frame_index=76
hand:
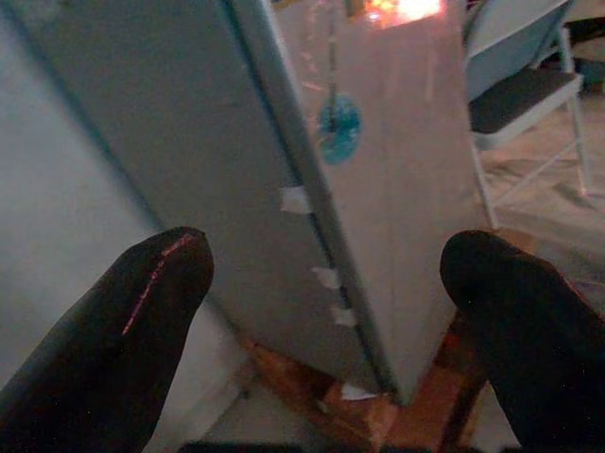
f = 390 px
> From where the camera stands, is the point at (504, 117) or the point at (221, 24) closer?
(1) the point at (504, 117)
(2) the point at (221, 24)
2
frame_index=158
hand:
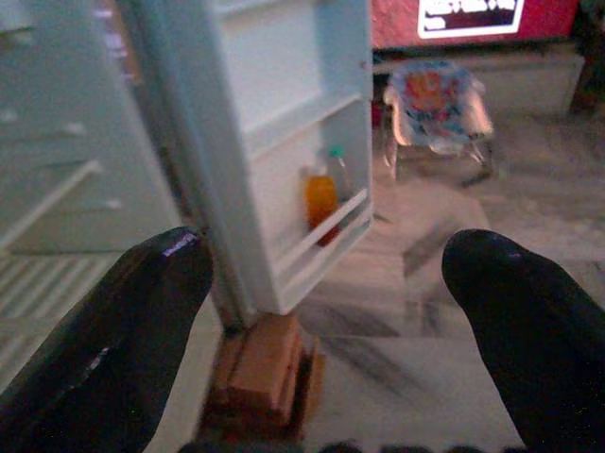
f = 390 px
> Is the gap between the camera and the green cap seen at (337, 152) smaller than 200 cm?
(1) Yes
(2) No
1
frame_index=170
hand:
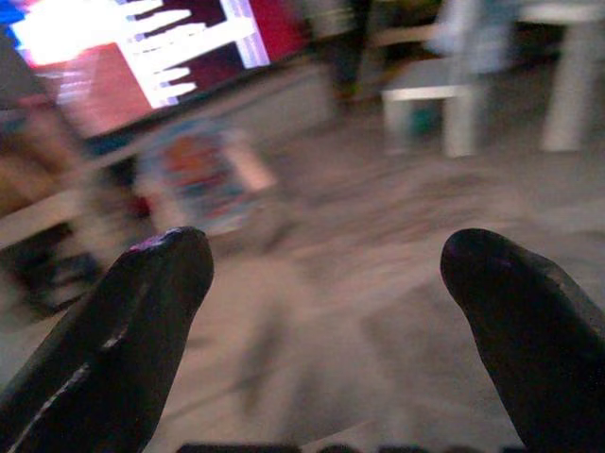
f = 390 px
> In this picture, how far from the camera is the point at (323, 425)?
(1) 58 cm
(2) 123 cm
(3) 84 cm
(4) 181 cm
3
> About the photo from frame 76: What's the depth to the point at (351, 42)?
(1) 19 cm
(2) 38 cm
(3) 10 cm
2
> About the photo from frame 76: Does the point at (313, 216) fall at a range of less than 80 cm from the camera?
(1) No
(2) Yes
2
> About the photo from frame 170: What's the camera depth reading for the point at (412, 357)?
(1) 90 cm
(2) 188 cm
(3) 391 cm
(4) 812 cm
1
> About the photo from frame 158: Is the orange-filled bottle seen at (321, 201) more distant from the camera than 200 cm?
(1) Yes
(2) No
2
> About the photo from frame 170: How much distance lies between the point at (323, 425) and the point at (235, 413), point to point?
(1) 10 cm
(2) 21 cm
2
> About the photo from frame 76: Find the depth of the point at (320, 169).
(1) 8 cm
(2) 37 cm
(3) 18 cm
2
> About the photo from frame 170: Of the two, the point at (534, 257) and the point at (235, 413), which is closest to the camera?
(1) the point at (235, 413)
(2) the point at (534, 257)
2
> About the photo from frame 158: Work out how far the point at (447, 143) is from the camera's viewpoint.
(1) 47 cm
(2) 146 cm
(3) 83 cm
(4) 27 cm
2
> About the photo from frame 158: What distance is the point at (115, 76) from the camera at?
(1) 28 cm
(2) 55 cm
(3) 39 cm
3
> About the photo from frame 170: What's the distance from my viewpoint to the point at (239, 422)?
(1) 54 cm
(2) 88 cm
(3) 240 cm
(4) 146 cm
2
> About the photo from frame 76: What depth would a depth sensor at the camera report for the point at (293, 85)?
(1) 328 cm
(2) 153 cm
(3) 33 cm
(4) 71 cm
3
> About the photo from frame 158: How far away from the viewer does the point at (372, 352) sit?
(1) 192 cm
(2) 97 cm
2
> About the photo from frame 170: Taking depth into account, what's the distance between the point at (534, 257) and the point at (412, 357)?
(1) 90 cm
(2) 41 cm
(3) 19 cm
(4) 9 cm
1
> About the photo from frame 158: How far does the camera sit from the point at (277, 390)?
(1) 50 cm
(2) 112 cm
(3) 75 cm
3
